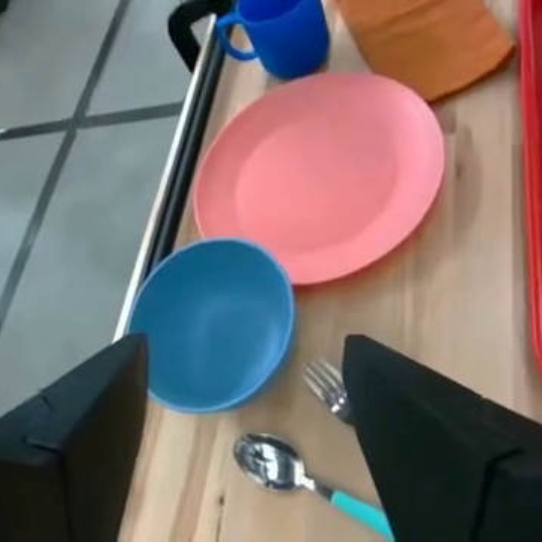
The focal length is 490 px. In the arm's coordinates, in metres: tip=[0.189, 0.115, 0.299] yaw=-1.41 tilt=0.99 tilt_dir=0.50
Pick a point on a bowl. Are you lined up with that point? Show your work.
Bowl: pixel (214, 315)
Where the gripper would land if lowered vertically: (425, 507)
Error right in the picture ≈ -0.146 m
Error up in the picture ≈ 0.171 m
Picture right, in the arm's axes = (cos(yaw), sin(yaw)) = (cos(-1.41), sin(-1.41)) = (0.160, -0.987)
Picture up, in the arm's axes = (-sin(yaw), cos(yaw)) = (0.987, 0.160)
Move = error right · picture right + error up · picture up = -0.146 · (0.160, -0.987) + 0.171 · (0.987, 0.160) = (0.145, 0.171) m
New position = tip + move = (0.189, 0.115) + (0.145, 0.171) = (0.334, 0.286) m
Distance to move = √(0.145² + 0.171²) = 0.224 m
Lined up (within 0.02 m)? 0.224 ≥ 0.02, so no
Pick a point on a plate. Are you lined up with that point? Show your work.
Plate: pixel (318, 179)
Where the gripper would land if lowered vertically: (425, 507)
Error right in the picture ≈ -0.032 m
Error up in the picture ≈ 0.302 m
Picture right, in the arm's axes = (cos(yaw), sin(yaw)) = (cos(-1.41), sin(-1.41)) = (0.160, -0.987)
Picture up, in the arm's axes = (-sin(yaw), cos(yaw)) = (0.987, 0.160)
Move = error right · picture right + error up · picture up = -0.032 · (0.160, -0.987) + 0.302 · (0.987, 0.160) = (0.293, 0.080) m
New position = tip + move = (0.189, 0.115) + (0.293, 0.080) = (0.482, 0.195) m
Distance to move = √(0.293² + 0.080²) = 0.304 m
Lined up (within 0.02 m)? 0.304 ≥ 0.02, so no
